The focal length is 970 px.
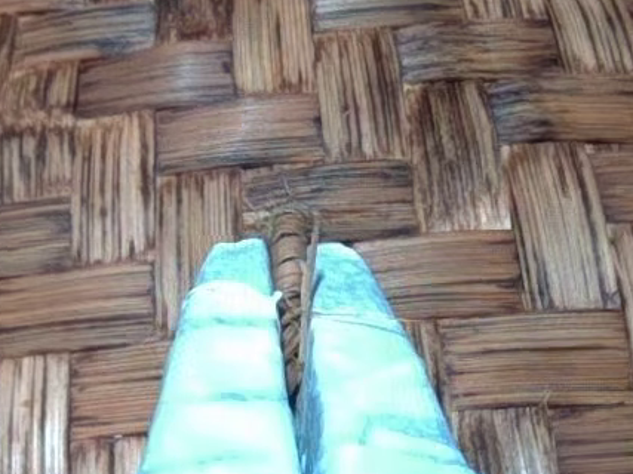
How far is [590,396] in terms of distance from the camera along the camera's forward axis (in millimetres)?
145

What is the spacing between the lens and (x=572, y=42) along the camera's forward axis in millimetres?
177

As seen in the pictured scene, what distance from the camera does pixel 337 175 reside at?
16.5 cm

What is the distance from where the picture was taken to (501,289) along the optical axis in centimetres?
15.3

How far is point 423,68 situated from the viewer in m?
0.17

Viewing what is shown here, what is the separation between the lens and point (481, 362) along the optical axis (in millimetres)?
148

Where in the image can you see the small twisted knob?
(291,251)
